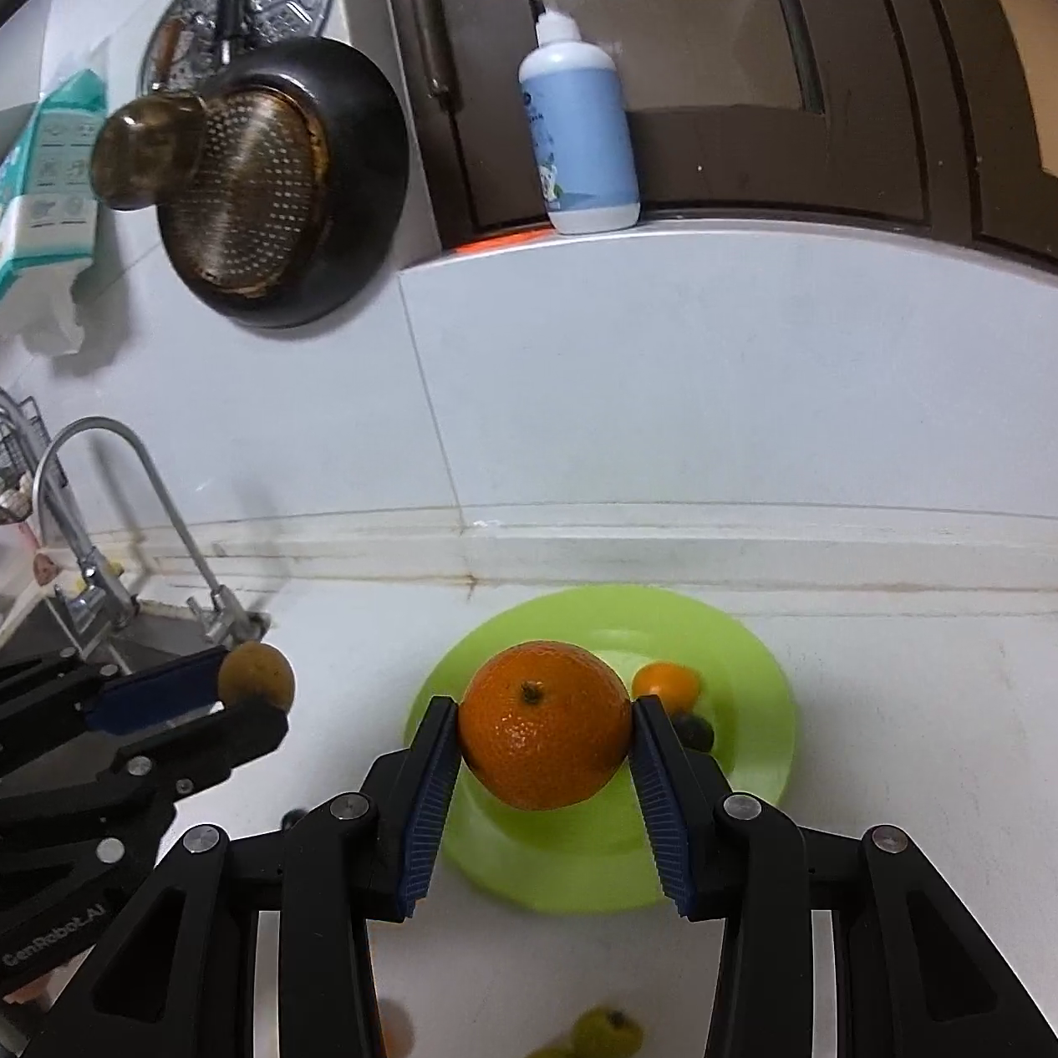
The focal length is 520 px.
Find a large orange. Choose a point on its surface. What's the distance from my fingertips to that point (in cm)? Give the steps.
Where the fingertips would meet: at (547, 712), depth ≈ 12.9 cm
Large orange: at (546, 725), depth ≈ 10.2 cm
Ahead = object depth − fingertip depth = 10.2 − 12.9 = -2.7 cm
Right of the fingertips ≈ -0.1 cm
Down from the fingertips ≈ -0.5 cm
Distance = √(ahead² + right² + down²) = √((-2.7)² + (-0.1)² + (-0.5)²) = 2.7 cm
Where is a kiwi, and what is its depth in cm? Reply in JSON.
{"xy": [257, 675], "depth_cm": 13.4}
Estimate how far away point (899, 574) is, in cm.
31.9
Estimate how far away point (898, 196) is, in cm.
22.0
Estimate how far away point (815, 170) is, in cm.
23.2
